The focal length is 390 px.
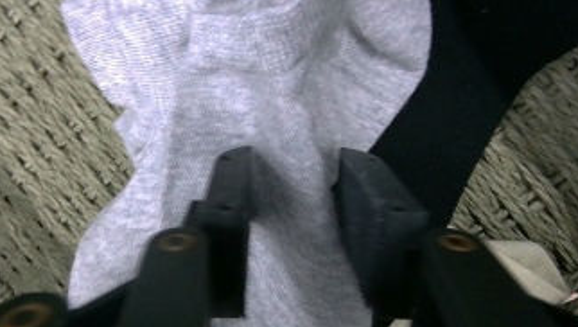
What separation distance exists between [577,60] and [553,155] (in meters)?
0.033

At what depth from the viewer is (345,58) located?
9.8 cm

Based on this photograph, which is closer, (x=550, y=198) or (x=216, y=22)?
(x=216, y=22)

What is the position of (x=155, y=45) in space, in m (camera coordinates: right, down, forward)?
(-0.035, -0.031, 0.100)

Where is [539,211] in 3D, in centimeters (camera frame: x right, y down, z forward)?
(9.1, 1.7, 14.8)

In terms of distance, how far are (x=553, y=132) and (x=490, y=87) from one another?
3.3 cm

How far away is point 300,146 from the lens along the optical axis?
9.5 cm

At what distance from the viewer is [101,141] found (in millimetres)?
153

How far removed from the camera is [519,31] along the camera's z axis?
0.407ft

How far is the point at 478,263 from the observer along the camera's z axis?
66 millimetres

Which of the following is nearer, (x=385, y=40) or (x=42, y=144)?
(x=385, y=40)

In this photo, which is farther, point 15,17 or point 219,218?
point 15,17

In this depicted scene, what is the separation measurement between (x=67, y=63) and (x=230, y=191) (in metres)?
0.114

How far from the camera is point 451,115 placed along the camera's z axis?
129mm

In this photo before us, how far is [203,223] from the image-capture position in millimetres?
71

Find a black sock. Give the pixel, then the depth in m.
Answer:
(483, 40), 0.125 m

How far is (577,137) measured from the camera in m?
0.142

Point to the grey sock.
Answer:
[257,56]

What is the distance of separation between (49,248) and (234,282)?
0.131 m
